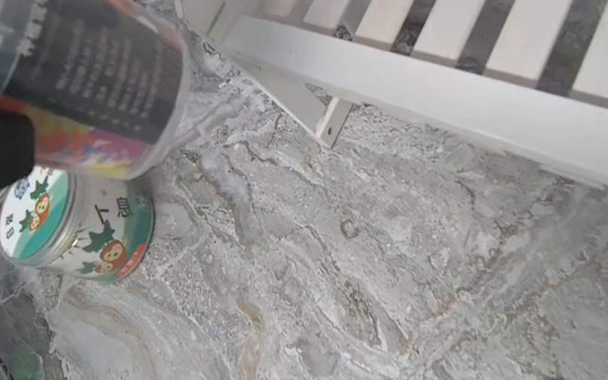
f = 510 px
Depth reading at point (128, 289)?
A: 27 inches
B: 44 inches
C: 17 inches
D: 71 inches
C
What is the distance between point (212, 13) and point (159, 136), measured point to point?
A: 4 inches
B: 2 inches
A
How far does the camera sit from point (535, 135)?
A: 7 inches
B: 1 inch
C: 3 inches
A
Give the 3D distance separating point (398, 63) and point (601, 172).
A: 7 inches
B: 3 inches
B
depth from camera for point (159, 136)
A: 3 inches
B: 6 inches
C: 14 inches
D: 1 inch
B
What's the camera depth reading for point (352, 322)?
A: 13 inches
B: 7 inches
A
